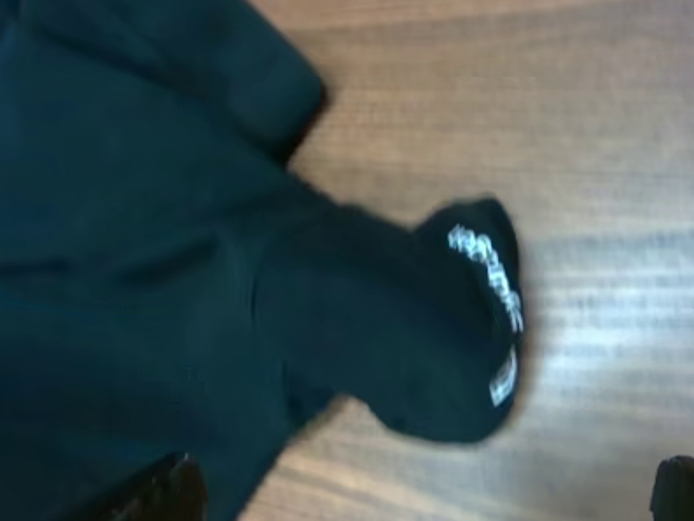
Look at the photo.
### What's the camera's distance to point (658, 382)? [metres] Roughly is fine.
That's 0.20 m.

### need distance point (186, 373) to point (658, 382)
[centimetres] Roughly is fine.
About 21 cm apart.

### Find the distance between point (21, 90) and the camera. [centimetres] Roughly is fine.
Around 34 cm.

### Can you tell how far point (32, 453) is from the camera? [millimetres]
Estimated at 323 mm.

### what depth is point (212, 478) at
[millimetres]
I'd estimate 275 mm.

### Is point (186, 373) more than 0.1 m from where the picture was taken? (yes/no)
yes

